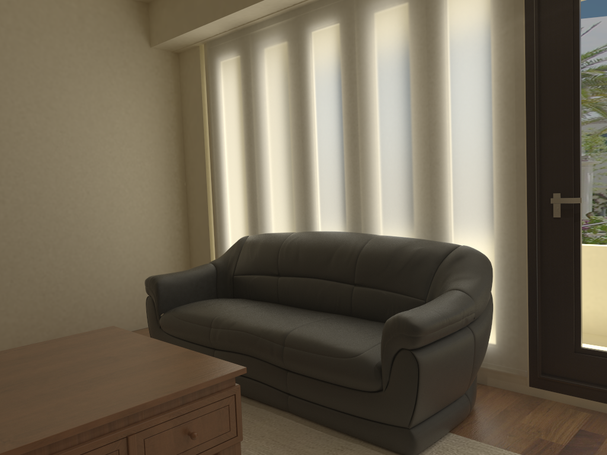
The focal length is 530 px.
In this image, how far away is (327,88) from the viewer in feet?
12.5

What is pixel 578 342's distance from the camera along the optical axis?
2.83 metres

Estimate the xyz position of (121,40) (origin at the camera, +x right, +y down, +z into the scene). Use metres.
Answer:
(-1.62, -1.67, 4.68)

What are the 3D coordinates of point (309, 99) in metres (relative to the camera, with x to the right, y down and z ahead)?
(0.05, -0.96, 3.95)

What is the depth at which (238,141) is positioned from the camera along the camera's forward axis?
15.0 feet

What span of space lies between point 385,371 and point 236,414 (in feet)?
2.26

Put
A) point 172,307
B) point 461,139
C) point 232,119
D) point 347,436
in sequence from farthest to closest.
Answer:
point 232,119 > point 172,307 > point 461,139 > point 347,436

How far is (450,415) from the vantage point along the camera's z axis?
2542mm

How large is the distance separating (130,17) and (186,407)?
12.8ft

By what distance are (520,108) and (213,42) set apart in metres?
2.86

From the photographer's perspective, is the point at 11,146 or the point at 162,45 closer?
the point at 11,146

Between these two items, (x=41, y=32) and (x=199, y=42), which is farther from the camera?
(x=199, y=42)

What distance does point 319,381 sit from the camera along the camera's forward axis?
269cm

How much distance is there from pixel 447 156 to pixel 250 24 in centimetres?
211

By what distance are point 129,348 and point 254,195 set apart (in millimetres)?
2125

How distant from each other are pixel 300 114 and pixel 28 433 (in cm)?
293

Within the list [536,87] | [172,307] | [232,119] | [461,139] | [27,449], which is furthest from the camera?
[232,119]

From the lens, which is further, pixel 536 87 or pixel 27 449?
pixel 536 87

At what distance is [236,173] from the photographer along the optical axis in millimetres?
4607

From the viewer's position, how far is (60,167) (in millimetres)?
4319

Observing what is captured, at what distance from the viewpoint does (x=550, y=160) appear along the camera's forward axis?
2838 mm

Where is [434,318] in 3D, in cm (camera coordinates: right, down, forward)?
(59, 41, 235)

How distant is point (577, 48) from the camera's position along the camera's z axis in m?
2.72
